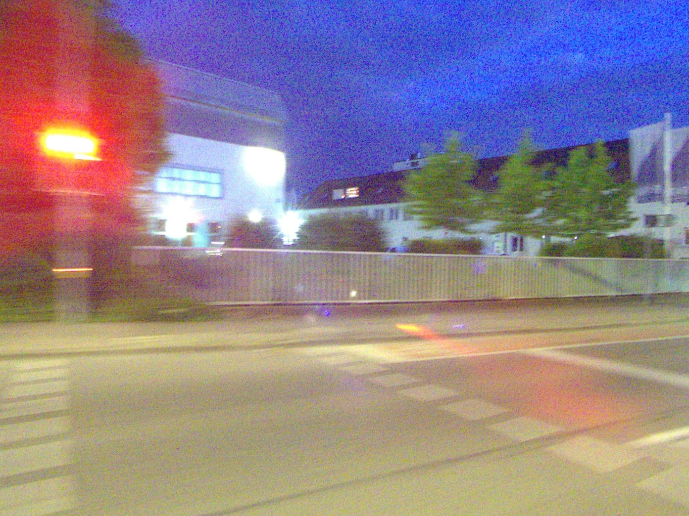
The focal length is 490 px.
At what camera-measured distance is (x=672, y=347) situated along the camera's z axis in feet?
31.0

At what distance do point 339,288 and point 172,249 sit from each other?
4017mm

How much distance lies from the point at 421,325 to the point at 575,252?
10.3 meters

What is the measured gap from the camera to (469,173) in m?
16.4

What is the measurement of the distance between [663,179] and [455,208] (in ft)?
34.1

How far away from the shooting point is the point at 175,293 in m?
10.2

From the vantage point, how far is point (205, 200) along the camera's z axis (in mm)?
33551

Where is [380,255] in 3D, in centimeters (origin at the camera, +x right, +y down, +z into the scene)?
(106, -8, 1470)

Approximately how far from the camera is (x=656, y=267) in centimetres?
1877

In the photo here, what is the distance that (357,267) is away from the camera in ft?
41.4

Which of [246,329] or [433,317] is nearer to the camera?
[246,329]

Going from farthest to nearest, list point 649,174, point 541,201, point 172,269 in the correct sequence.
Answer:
point 649,174
point 541,201
point 172,269

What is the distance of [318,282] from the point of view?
11835 millimetres

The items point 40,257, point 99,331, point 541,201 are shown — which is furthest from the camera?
point 541,201

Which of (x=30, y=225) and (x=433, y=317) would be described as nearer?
(x=30, y=225)

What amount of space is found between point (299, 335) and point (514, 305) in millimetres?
7971

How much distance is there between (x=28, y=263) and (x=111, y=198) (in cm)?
417

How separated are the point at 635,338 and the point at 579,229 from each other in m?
10.1

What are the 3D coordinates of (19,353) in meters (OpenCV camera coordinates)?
(-4.73, 1.33, 6.72)

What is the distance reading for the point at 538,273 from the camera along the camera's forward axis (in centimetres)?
1537

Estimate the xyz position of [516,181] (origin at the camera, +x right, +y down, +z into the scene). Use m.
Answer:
(5.87, -2.52, 17.33)

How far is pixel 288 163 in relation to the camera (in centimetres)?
3886

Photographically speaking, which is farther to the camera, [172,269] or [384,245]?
[384,245]
